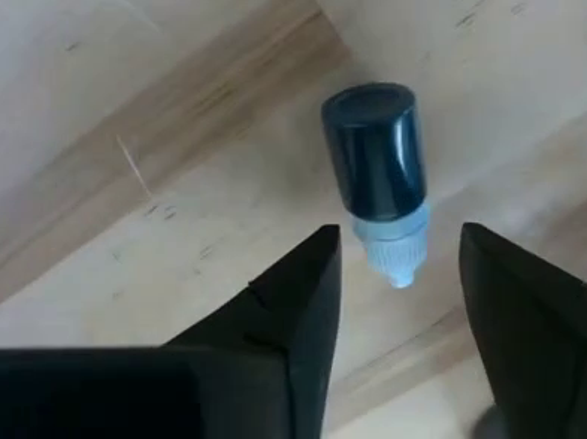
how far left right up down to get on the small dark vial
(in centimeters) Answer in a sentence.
In its own frame, the gripper should go toward the small dark vial by 0.9 cm left and 2.2 cm up.
